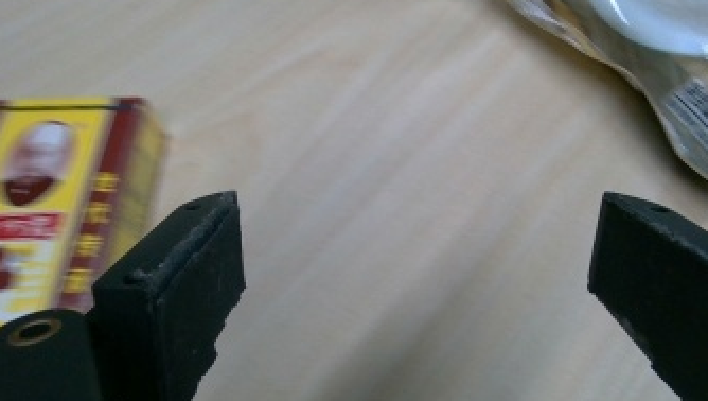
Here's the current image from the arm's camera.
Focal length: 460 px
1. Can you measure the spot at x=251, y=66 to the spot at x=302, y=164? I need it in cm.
6 centimeters
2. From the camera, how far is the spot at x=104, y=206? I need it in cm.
15 centimeters
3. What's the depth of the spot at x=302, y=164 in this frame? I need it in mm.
183 millimeters
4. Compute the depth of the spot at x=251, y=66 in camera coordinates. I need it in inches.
8 inches
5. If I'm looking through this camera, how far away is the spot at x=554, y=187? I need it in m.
0.18 meters
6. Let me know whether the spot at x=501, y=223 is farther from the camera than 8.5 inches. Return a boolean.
false
